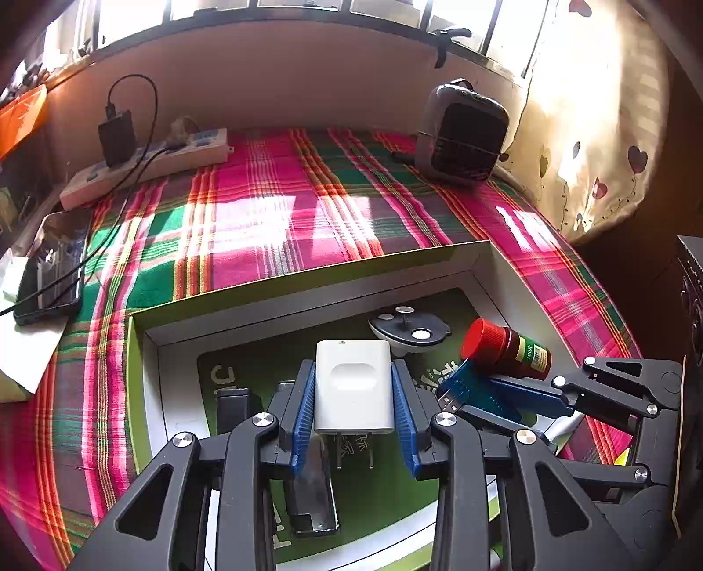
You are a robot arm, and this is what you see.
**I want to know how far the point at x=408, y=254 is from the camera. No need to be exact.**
It's roughly 0.16 meters from the lens.

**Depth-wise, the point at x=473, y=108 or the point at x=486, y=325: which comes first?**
Pretty sure it's the point at x=486, y=325.

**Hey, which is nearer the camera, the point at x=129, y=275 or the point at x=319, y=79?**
The point at x=129, y=275 is nearer the lens.

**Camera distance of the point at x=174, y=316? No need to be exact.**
It's 0.12 meters away.

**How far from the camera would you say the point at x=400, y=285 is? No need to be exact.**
That's 0.18 meters.

